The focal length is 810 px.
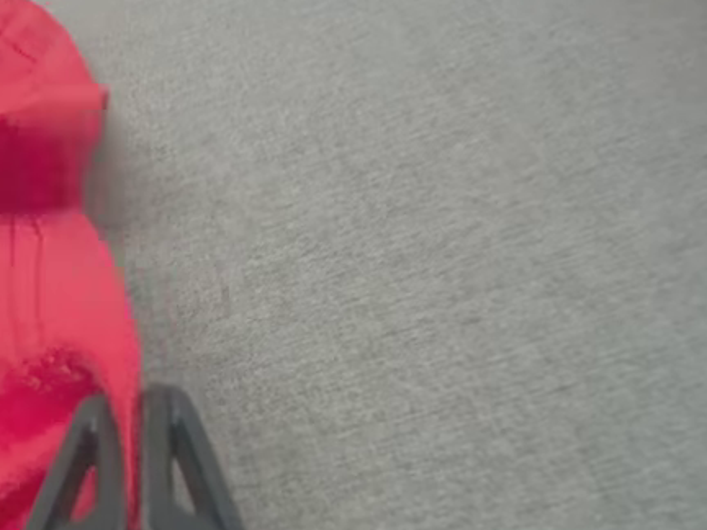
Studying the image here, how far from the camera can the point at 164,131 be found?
0.216 m

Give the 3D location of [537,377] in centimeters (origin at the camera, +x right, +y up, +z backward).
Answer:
(3.0, -1.9, -15.1)

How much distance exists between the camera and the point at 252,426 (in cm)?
14.9

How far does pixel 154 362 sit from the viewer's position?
16.1cm

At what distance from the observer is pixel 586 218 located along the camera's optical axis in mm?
172

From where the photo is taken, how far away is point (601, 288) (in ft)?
0.527

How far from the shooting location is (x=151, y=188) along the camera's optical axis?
0.199 m

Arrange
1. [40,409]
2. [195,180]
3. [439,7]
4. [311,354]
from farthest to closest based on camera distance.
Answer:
[439,7], [195,180], [311,354], [40,409]

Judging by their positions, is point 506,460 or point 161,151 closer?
point 506,460

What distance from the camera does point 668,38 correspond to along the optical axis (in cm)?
20.4

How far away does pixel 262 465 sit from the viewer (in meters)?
0.144

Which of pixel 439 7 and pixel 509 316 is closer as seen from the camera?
pixel 509 316

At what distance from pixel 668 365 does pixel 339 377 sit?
0.172ft

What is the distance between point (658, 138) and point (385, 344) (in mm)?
71

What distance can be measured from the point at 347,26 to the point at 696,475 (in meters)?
0.147

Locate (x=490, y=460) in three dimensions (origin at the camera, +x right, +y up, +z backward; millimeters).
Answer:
(21, -32, -141)

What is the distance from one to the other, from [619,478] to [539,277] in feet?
0.134

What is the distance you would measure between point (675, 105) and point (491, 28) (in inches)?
2.00

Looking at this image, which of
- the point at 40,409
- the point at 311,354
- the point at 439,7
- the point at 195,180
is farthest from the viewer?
the point at 439,7

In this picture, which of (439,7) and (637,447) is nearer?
(637,447)

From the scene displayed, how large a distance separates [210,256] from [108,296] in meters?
0.039

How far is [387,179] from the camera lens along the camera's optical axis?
0.187 m

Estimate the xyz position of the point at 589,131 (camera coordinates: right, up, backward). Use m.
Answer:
(0.047, 0.028, -0.188)
